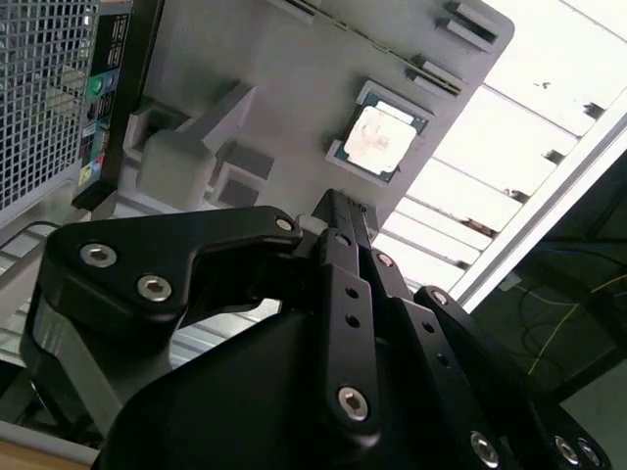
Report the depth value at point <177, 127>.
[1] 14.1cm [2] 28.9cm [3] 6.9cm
[2] 28.9cm
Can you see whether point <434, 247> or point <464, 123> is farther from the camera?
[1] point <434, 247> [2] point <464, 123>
[1] point <434, 247>
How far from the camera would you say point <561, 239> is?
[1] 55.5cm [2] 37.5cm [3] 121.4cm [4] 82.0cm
[3] 121.4cm
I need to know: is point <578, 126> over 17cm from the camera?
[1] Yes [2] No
[1] Yes
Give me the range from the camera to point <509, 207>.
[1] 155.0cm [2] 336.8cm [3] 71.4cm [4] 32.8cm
[4] 32.8cm
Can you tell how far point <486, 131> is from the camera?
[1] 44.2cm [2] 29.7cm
[2] 29.7cm
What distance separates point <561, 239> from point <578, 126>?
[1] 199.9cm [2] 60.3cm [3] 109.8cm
[3] 109.8cm
